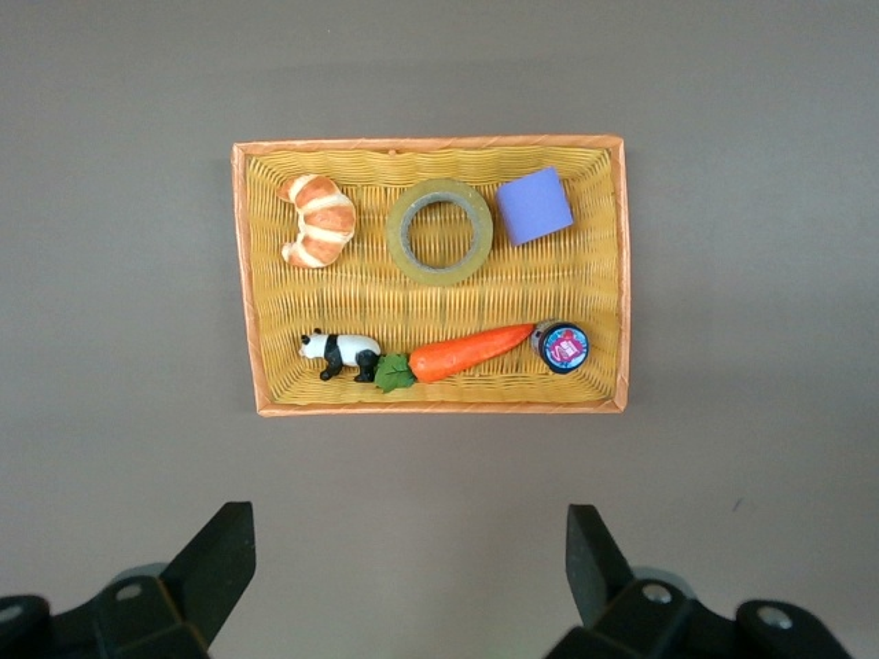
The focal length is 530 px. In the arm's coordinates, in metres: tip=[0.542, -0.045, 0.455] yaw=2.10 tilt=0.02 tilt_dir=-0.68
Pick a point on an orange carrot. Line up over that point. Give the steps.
Orange carrot: at (441, 360)
Where the gripper would land: (442, 355)
Offset right in the picture: about -0.001 m
Offset up in the picture: about -0.005 m
Picture right, in the arm's axes = (cos(yaw), sin(yaw)) = (cos(2.10), sin(2.10)) = (-0.505, 0.863)
Picture up, in the arm's axes = (-sin(yaw), cos(yaw)) = (-0.863, -0.505)
Move = offset right * picture right + offset up * picture up = -0.001 * (-0.505, 0.863) + (-0.005) * (-0.863, -0.505) = (0.005, 0.002) m
New position = tip + move = (0.542, -0.045) + (0.005, 0.002) = (0.547, -0.043) m
Length of the move = sqrt(0.005^2 + 0.002^2) = 0.005 m
Lined up already (within 0.02 m)? 0.005 < 0.02, so yes
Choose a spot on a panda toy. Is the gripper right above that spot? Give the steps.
Panda toy: at (339, 349)
Where the gripper would land: (442, 355)
Offset right in the picture: about -0.113 m
Offset up in the picture: about 0.008 m
Picture right, in the arm's axes = (cos(yaw), sin(yaw)) = (cos(2.10), sin(2.10)) = (-0.505, 0.863)
Picture up, in the arm's axes = (-sin(yaw), cos(yaw)) = (-0.863, -0.505)
Move = offset right * picture right + offset up * picture up = -0.113 * (-0.505, 0.863) + 0.008 * (-0.863, -0.505) = (0.050, -0.102) m
New position = tip + move = (0.542, -0.045) + (0.050, -0.102) = (0.592, -0.147) m
Length of the move = sqrt(0.050^2 + (-0.102)^2) = 0.114 m
Lined up (within 0.02 m)? 0.114 >= 0.02, so no
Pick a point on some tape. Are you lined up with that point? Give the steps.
Tape: at (434, 191)
Where the gripper would land: (442, 355)
Offset right in the picture: about -0.004 m
Offset up in the picture: about 0.174 m
Picture right, in the arm's axes = (cos(yaw), sin(yaw)) = (cos(2.10), sin(2.10)) = (-0.505, 0.863)
Picture up, in the arm's axes = (-sin(yaw), cos(yaw)) = (-0.863, -0.505)
Move = offset right * picture right + offset up * picture up = -0.004 * (-0.505, 0.863) + 0.174 * (-0.863, -0.505) = (-0.148, -0.091) m
New position = tip + move = (0.542, -0.045) + (-0.148, -0.091) = (0.394, -0.136) m
Length of the move = sqrt((-0.148)^2 + (-0.091)^2) = 0.174 m
Lined up (within 0.02 m)? 0.174 >= 0.02, so no
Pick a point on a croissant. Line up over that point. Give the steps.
Croissant: at (324, 212)
Where the gripper would land: (442, 355)
Offset right in the picture: about -0.118 m
Offset up in the picture: about 0.156 m
Picture right, in the arm's axes = (cos(yaw), sin(yaw)) = (cos(2.10), sin(2.10)) = (-0.505, 0.863)
Picture up, in the arm's axes = (-sin(yaw), cos(yaw)) = (-0.863, -0.505)
Move = offset right * picture right + offset up * picture up = -0.118 * (-0.505, 0.863) + 0.156 * (-0.863, -0.505) = (-0.075, -0.181) m
New position = tip + move = (0.542, -0.045) + (-0.075, -0.181) = (0.467, -0.226) m
Length of the move = sqrt((-0.075)^2 + (-0.181)^2) = 0.196 m
Lined up already (within 0.02 m)? 0.196 >= 0.02, so no
